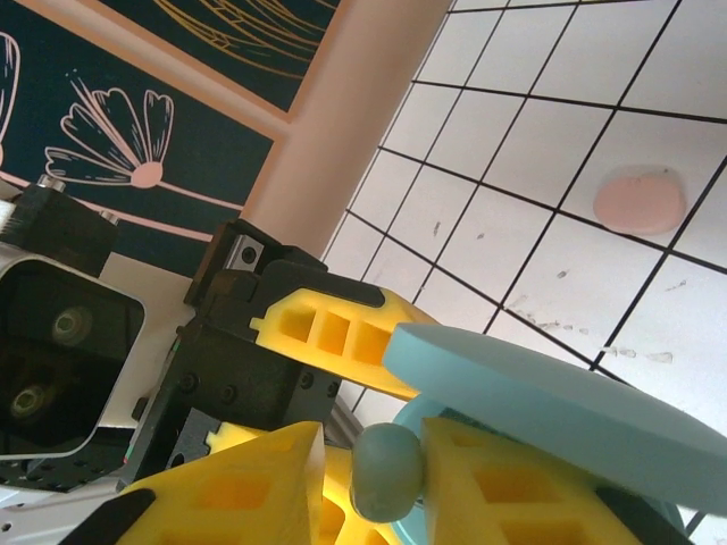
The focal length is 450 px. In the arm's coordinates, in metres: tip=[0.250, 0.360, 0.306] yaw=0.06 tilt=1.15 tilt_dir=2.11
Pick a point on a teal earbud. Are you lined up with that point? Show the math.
Teal earbud: at (386, 471)
Spot straight below the gripper: (722, 483)
Offset right in the image ~ 0.011 m, ignoring height (the point only appears left of the landing spot because of the viewpoint)
Offset up in the image ~ -0.007 m, ignoring height (the point only appears above the landing spot because of the viewpoint)
Image right, in the arm's axes = (cos(yaw), sin(yaw)) = (cos(0.06), sin(0.06)) = (0.998, 0.060)
Image up, in the arm's axes = (-sin(yaw), cos(yaw)) = (-0.060, 0.998)
Move = offset right * image right + offset up * image up = 0.011 * (0.998, 0.060) + (-0.007) * (-0.060, 0.998) = (0.011, -0.006) m
Target = tip + move = (0.250, 0.360) + (0.011, -0.006) = (0.261, 0.354) m
Length of the move = sqrt(0.011**2 + (-0.006)**2) = 0.013 m
Lined up (within 0.02 m)? 0.013 < 0.02, so yes
